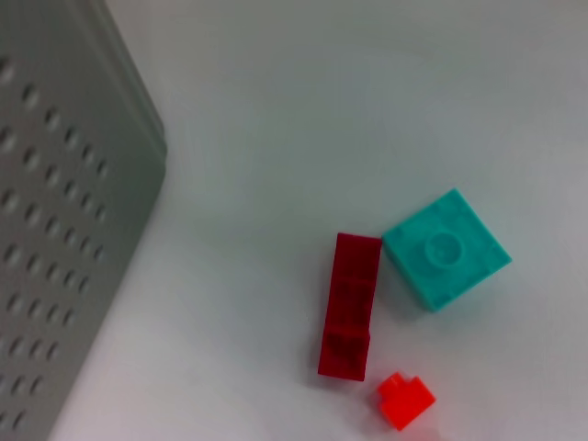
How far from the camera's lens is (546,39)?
225 mm

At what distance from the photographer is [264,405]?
19.3cm

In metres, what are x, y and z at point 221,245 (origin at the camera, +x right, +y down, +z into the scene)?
(-0.025, 0.008, 0.209)

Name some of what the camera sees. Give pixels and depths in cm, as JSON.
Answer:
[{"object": "grey-green perforated storage bin", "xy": [64, 230], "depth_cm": 14.7}, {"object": "small bright red block", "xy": [404, 401], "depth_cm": 18.0}, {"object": "teal square block", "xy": [446, 250], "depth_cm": 19.5}, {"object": "dark red long block", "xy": [350, 308], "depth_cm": 19.4}]

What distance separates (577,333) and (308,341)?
9.3cm

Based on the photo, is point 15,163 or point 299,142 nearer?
point 15,163

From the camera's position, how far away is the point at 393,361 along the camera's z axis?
0.195m

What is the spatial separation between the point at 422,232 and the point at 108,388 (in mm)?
122

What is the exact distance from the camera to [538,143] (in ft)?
0.701

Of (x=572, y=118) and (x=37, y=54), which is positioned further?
(x=572, y=118)

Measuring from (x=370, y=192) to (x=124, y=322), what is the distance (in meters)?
0.102

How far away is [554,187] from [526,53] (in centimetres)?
5.6

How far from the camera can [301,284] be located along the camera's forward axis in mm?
204

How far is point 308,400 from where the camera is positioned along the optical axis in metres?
0.193

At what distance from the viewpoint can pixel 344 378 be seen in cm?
19.4

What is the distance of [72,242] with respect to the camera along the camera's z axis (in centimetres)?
15.3

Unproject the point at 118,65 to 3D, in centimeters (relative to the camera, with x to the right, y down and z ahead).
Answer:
(-4.6, -4.3, 15.3)

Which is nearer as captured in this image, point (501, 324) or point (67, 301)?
point (67, 301)
